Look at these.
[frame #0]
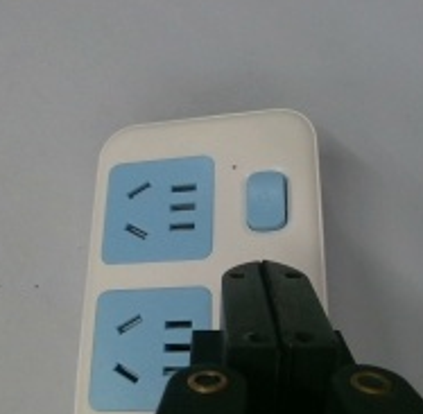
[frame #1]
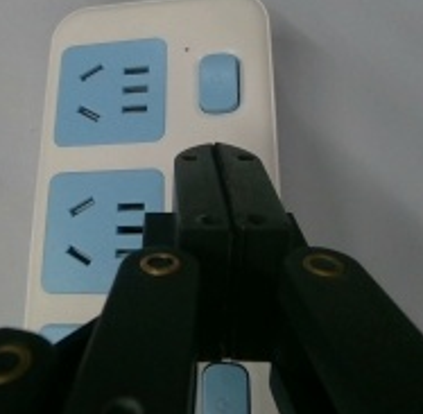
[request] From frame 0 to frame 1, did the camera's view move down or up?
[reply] Down.
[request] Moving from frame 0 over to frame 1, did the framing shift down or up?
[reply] Down.
